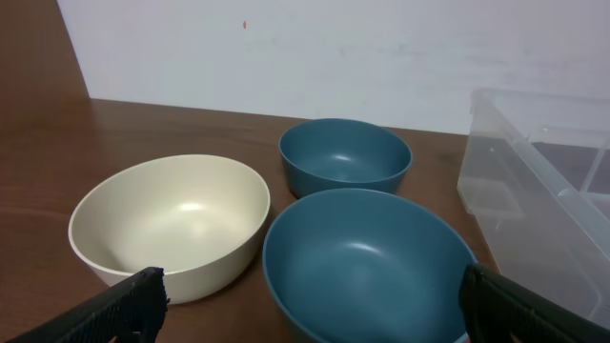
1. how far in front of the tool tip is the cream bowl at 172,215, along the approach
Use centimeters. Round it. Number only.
22
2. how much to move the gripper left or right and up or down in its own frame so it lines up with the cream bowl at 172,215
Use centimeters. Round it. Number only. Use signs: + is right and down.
(-15, 13)
